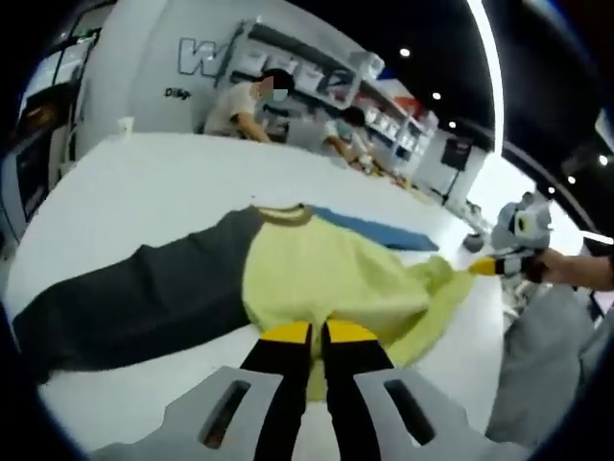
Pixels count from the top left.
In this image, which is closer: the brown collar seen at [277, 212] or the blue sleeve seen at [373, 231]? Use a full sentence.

Depth-wise, of the brown collar seen at [277, 212] and the blue sleeve seen at [373, 231], the nearer is the brown collar.

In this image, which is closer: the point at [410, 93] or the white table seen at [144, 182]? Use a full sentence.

Depth-wise, of the point at [410, 93] and the white table seen at [144, 182], the nearer is the white table seen at [144, 182].

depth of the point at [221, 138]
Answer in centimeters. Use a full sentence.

The range from the camera to the point at [221, 138] is 74.9cm.

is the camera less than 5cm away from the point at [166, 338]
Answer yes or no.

No

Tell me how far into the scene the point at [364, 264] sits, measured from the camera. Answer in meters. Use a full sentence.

The point at [364, 264] is at a depth of 0.332m.

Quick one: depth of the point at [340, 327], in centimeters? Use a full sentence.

The z-distance from the camera to the point at [340, 327] is 9.7cm.

